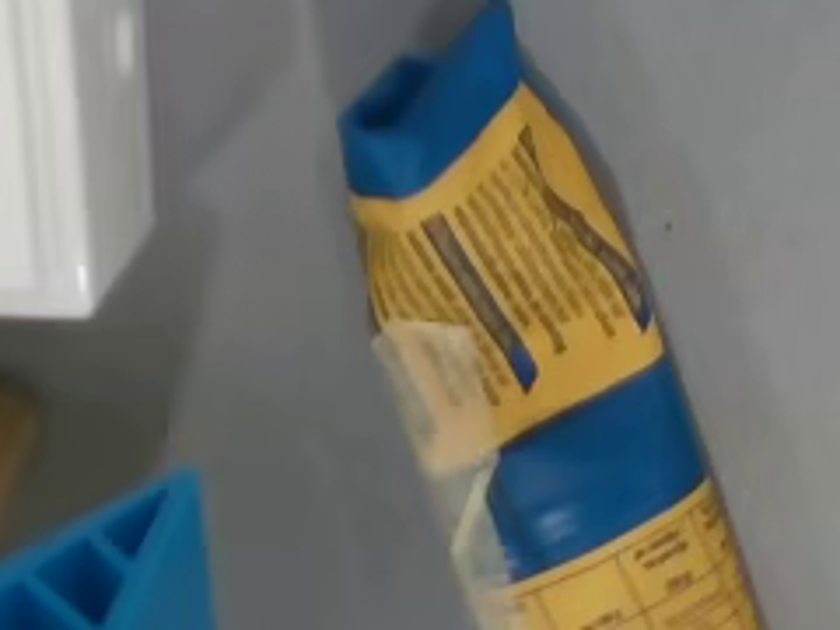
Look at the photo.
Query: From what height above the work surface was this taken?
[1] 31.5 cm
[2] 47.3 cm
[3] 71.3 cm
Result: [1]
